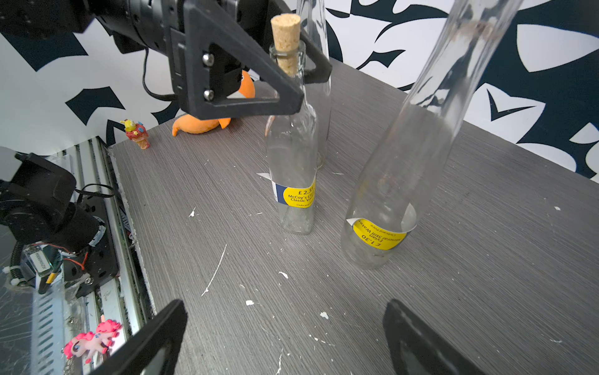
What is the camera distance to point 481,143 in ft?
1.42

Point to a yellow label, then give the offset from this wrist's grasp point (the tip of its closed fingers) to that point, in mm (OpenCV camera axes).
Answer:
[378, 235], offset (95, -5, 125)

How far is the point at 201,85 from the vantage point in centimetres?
13.7

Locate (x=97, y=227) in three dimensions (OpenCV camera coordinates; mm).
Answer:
(-328, 62, 361)

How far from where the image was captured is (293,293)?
297 millimetres

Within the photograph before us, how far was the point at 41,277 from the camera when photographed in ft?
1.07

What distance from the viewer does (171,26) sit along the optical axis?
13.3cm

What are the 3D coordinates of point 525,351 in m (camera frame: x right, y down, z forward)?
(0.273, 0.173, 0.241)

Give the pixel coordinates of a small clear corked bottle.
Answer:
(293, 156)

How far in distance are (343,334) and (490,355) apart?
0.541 ft

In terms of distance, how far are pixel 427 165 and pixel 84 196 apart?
0.58 m

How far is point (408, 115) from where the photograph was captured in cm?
15.2

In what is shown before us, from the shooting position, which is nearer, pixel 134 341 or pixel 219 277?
pixel 134 341

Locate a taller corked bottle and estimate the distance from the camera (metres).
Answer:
(405, 156), 0.164 metres

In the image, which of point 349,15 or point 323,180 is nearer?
point 323,180

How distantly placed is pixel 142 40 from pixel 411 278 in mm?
395

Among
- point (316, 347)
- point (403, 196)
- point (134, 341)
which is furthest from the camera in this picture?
point (316, 347)

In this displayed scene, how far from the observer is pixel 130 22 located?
0.548ft

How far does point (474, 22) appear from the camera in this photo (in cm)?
10.6

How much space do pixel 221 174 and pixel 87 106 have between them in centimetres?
37.9
